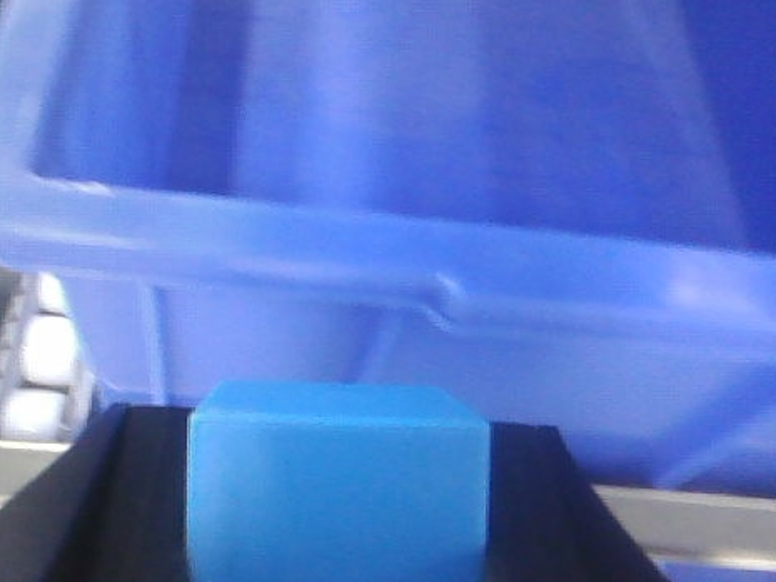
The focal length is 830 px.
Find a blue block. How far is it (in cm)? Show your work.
Location: (337, 496)
Edge pixels: (188, 549), (481, 556)
Apparent size = sqrt((481 - 188)^2 + (556 - 549)^2) = 293 px
Actual size: about 3.4 cm
Depth = focal length * actual size / apparent size = 830 * 3.4 / 293 = 9.6 cm
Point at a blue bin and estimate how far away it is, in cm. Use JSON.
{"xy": [541, 175], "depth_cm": 44.8}
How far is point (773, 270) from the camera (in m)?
0.221
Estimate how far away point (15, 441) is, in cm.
34.1
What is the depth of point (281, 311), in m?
0.231
